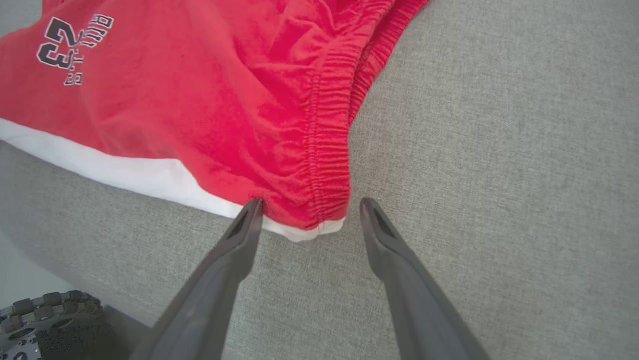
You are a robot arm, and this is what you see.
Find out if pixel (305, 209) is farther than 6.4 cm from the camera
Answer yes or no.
Yes.

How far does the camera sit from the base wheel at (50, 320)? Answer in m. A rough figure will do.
0.30

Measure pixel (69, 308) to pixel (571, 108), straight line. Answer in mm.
574

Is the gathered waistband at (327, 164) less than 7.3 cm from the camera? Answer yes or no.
No.

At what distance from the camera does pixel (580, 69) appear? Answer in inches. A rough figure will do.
5

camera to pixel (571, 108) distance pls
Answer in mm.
131

